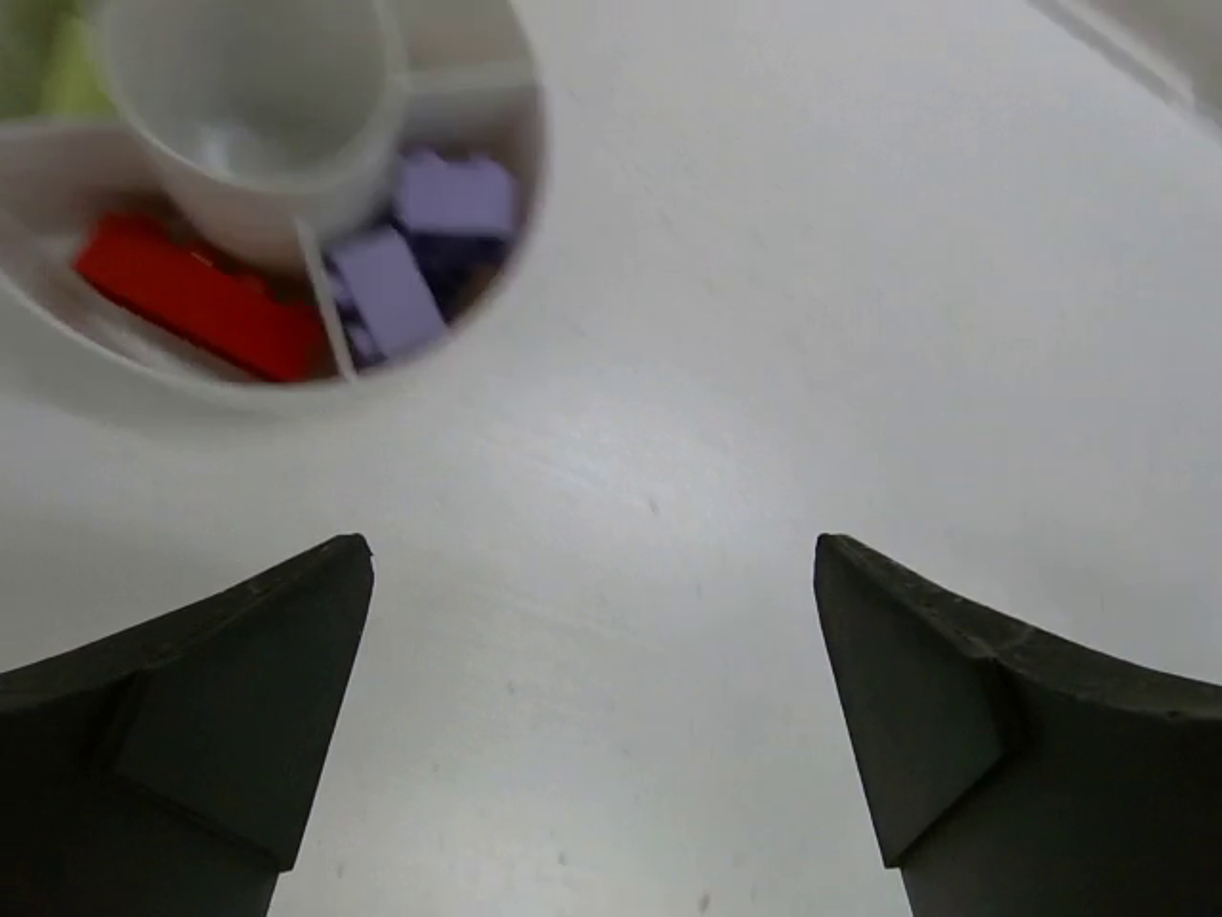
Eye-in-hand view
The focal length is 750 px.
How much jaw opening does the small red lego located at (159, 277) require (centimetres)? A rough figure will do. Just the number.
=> 2
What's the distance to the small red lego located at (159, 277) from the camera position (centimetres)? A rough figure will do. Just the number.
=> 20
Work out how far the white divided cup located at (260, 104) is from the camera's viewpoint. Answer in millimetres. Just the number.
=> 233
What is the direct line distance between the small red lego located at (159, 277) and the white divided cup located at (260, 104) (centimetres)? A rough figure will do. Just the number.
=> 7
